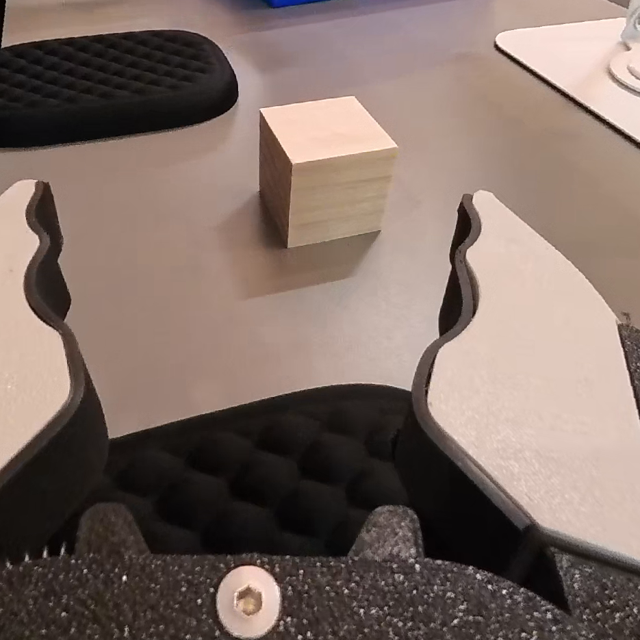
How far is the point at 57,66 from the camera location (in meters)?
0.336

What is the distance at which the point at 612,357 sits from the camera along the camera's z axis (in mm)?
88

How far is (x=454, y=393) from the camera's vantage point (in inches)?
3.13

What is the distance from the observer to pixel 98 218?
26.9 centimetres

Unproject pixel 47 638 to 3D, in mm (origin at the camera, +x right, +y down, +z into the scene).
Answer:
(-24, 26, 50)

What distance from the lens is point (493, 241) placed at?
0.107m

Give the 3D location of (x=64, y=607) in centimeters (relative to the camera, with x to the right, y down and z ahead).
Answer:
(-2.3, 2.5, 5.2)

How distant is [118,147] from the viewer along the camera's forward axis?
0.311 m

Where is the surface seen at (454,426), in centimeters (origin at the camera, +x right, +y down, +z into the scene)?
(1.6, 1.2, 7.6)

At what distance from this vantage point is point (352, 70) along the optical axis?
39.7 centimetres

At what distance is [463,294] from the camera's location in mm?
97

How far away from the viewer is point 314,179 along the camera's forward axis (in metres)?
0.240
